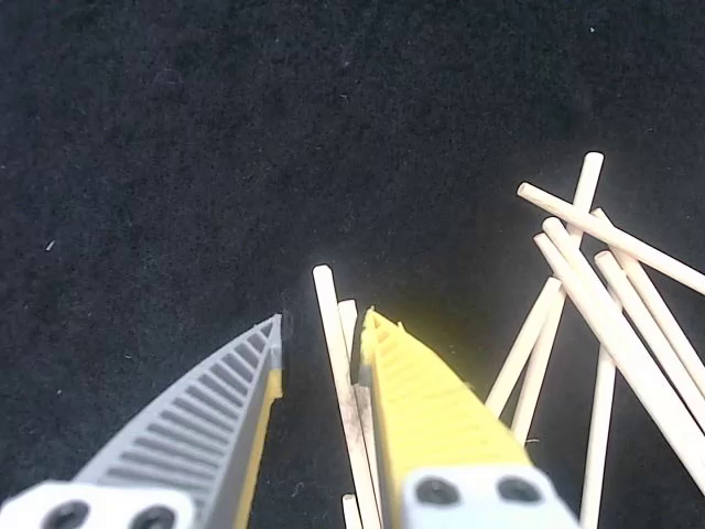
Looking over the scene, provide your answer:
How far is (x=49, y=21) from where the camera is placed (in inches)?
5.91

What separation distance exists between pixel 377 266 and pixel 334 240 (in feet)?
0.054

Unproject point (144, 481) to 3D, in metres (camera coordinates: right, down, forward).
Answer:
(-0.030, 0.034, 0.078)

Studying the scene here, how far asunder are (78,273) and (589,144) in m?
0.171

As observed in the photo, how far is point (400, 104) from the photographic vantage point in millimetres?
164

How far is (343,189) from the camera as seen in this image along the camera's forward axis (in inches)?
6.35

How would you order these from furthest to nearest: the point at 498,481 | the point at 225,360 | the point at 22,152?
the point at 22,152 > the point at 225,360 > the point at 498,481

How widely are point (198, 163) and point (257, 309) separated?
4.9 centimetres

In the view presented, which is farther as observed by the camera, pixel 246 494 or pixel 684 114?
pixel 684 114

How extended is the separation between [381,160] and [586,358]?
0.324 ft

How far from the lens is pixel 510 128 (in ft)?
0.553

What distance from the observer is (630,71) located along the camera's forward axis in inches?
6.85

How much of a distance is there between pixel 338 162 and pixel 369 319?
5.5cm

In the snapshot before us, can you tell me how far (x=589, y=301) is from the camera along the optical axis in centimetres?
16.4

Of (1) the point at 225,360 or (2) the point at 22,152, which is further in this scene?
(2) the point at 22,152

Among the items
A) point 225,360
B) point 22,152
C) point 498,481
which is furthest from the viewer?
point 22,152

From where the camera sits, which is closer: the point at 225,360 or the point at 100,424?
the point at 225,360

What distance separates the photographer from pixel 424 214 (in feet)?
0.542

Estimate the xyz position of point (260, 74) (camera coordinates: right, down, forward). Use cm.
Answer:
(-2.5, -5.8, 15.8)

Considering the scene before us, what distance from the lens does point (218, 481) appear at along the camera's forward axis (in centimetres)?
7.9

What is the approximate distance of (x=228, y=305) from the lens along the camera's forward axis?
6.18 inches

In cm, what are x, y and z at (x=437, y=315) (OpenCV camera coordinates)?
(3.2, 1.9, 16.6)
